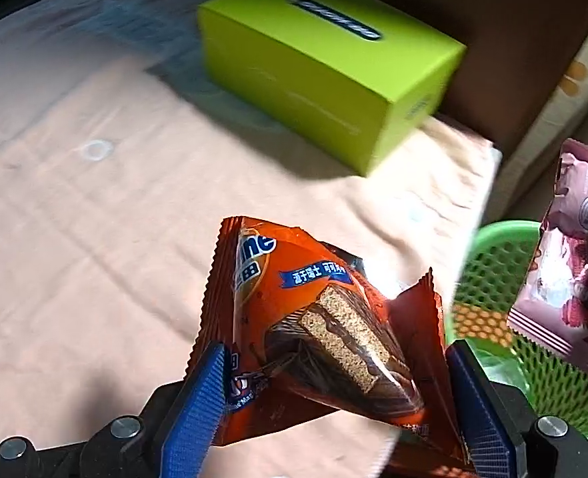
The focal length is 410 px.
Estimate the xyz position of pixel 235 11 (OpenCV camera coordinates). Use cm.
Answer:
(-5.6, -20.0, 32.1)

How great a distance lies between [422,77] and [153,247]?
0.236 m

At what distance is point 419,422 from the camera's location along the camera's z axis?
9.6 centimetres

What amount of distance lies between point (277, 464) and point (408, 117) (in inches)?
11.03

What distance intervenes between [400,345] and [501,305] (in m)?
0.479

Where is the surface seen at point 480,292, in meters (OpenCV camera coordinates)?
(0.239, 0.069, 0.488)

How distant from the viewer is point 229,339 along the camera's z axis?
0.371 ft

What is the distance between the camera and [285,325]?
105mm

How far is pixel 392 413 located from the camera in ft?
0.315

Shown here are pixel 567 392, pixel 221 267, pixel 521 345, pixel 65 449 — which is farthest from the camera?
pixel 521 345

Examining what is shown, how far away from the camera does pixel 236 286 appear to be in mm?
118

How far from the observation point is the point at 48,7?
0.481m

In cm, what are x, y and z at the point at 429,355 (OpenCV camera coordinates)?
(3.6, 3.1, 10.4)

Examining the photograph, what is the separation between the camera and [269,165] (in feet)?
1.095

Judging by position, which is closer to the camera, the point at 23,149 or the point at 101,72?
the point at 23,149

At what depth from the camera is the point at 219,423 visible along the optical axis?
0.341ft

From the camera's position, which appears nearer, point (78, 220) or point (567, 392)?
point (78, 220)

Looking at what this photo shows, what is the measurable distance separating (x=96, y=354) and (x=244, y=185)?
16.8 centimetres

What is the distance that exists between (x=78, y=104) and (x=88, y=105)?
0.040 ft

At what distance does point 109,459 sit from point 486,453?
0.251 feet

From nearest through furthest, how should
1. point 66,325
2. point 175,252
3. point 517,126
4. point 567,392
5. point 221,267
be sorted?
point 221,267 → point 66,325 → point 175,252 → point 517,126 → point 567,392

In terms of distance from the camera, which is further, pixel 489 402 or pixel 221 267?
pixel 221 267

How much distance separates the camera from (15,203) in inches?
10.88
